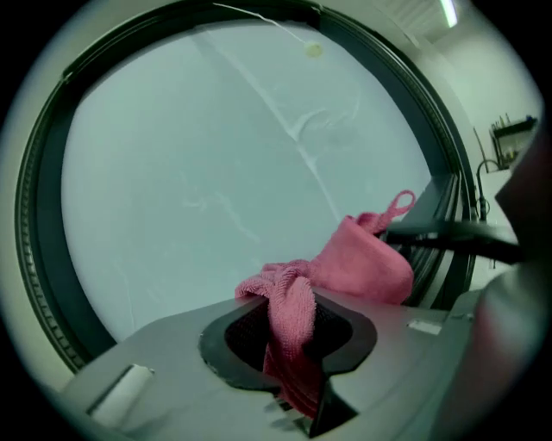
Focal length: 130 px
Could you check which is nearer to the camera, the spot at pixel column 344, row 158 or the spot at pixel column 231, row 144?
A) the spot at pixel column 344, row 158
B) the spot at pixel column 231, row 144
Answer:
B)
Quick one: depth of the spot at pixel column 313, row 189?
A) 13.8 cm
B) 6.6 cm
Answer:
A)
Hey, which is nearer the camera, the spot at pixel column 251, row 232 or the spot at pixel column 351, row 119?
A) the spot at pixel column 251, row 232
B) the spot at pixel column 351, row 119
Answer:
A)
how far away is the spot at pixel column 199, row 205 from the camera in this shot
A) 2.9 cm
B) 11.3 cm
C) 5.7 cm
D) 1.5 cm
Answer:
B)
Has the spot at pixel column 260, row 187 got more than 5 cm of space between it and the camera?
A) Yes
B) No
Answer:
A)
